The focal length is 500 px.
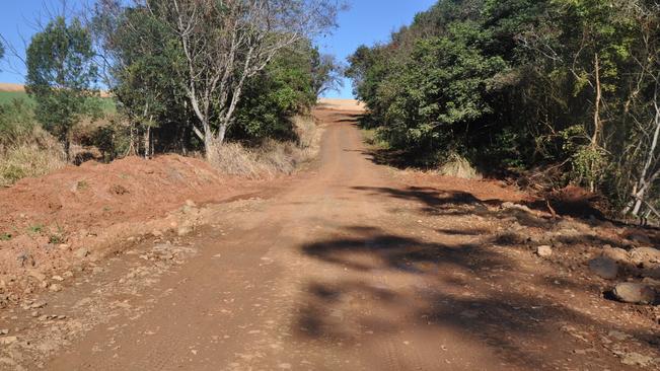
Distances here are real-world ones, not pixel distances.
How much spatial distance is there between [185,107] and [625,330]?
16.2 m

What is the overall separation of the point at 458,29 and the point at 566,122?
660 cm

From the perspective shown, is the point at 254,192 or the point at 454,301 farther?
the point at 254,192

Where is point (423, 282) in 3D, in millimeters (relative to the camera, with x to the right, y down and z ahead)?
(1147, 1191, 6152)

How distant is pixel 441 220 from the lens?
10094 millimetres

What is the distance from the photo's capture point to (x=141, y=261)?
6672 mm

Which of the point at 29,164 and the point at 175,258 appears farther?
the point at 29,164

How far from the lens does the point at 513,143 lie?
1817cm

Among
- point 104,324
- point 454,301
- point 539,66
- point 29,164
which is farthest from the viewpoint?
point 539,66

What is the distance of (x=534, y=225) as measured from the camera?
9062 millimetres

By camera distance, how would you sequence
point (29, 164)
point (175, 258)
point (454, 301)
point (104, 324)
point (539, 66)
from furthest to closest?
point (539, 66) → point (29, 164) → point (175, 258) → point (454, 301) → point (104, 324)

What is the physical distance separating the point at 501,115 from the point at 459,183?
13.1ft

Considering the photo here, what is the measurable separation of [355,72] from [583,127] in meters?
47.3

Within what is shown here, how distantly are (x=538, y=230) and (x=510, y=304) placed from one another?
3.62m

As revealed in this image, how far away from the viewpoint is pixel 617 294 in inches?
218

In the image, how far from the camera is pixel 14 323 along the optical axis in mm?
4539

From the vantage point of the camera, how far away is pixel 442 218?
1030 cm

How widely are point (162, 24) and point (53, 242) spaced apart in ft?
34.4

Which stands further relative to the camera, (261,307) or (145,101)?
(145,101)

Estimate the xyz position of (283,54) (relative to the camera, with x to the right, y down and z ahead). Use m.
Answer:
(-1.91, -5.38, 20.48)

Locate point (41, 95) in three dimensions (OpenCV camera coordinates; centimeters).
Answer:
(-838, -260, 1452)

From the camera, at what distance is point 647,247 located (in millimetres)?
7422

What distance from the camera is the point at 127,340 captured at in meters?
4.29
